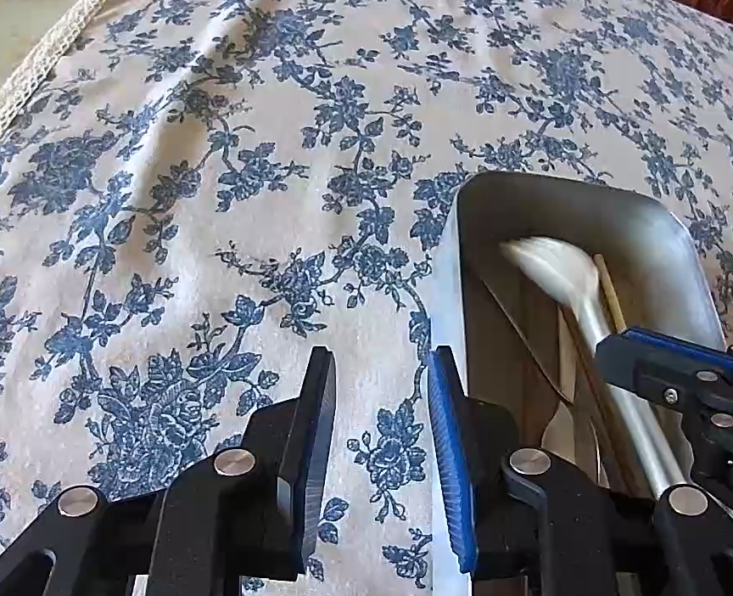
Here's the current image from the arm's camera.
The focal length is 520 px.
camera depth of the surface at <550, 442> (cm): 21
camera depth of the surface at <145, 337> (cm): 22
camera depth of the surface at <472, 8> (cm): 42
